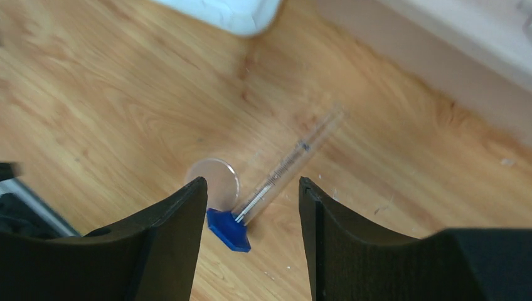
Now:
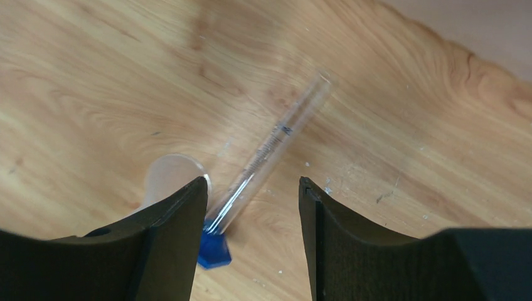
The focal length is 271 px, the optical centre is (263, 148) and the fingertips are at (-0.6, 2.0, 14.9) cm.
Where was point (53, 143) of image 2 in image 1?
[114, 140]
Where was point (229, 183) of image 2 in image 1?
[255, 186]
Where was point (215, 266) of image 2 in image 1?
[238, 250]
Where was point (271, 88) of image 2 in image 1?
[296, 113]
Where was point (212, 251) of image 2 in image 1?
[236, 237]
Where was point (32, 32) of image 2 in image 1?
[117, 54]
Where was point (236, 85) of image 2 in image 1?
[269, 109]
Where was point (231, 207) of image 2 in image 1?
[254, 206]
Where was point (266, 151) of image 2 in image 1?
[287, 162]
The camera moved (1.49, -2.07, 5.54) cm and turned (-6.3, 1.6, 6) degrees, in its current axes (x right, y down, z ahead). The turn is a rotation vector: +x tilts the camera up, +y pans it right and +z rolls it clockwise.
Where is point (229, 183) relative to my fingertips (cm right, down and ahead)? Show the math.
Same point in image 1: (255, 186)
Lens distortion: small
With the camera's turn undone = (255, 186) rotated by (6.3, -1.6, -6) degrees = (250, 157)
Shift in y = 157 - 183 = -26 px
Pixels from centre = 157 - 148 = 9 px
Depth = (focal length * move down - pixels from centre * move ahead) / shift = (271 * (-2.07) - 9 * 5.54) / (-26) = (-560.97 - 49.86) / (-26) = -610.83 / (-26) = 23.5 cm
Right of the camera = (x - centre x) * depth / focal length = (229 - 263) * 23.5 / 271 = -2.9 cm
Down from the camera = (y - centre y) * depth / focal length = (183 - 148) * 23.5 / 271 = 3.0 cm
From the fingertips = (right, down, depth) - fingertips = (-2.9, 3.0, 23.5) - (-0.6, 2.0, 14.9) = (-2.3, 1.0, 8.6) cm
Is that point where the fingertips would close? no
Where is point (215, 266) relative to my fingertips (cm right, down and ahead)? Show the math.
Same point in image 1: (238, 250)
Lens distortion: small
With the camera's turn undone = (238, 250) rotated by (6.3, -1.6, -6) degrees = (240, 220)
Shift in y = 220 - 266 = -46 px
Pixels from centre = 220 - 148 = 72 px
Depth = (focal length * move down - pixels from centre * move ahead) / shift = (271 * (-2.07) - 72 * 5.54) / (-46) = (-560.97 - 398.88) / (-46) = -959.85 / (-46) = 20.9 cm
Right of the camera = (x - centre x) * depth / focal length = (215 - 263) * 20.9 / 271 = -3.7 cm
Down from the camera = (y - centre y) * depth / focal length = (266 - 148) * 20.9 / 271 = 9.1 cm
From the fingertips = (right, down, depth) - fingertips = (-3.7, 9.1, 20.9) - (-0.6, 2.0, 14.9) = (-3.1, 7.1, 6.0) cm
Is that point where the fingertips would close? no
